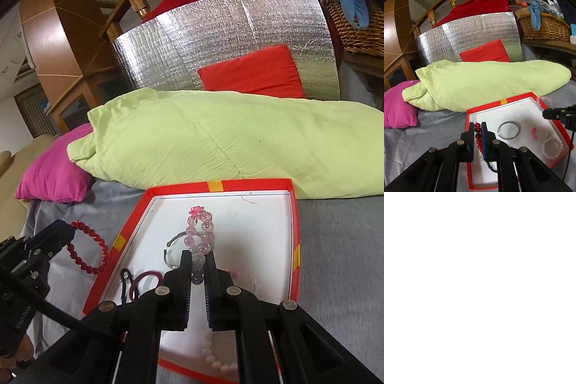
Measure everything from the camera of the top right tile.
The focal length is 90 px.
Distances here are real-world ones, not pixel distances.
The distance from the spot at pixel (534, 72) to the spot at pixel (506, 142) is 29cm.
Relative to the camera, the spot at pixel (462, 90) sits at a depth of 30cm.
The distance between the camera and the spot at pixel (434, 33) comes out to 63cm.
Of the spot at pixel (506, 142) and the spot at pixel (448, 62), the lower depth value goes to the spot at pixel (506, 142).
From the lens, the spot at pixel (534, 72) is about 32cm away.
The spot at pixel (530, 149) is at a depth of 17cm.
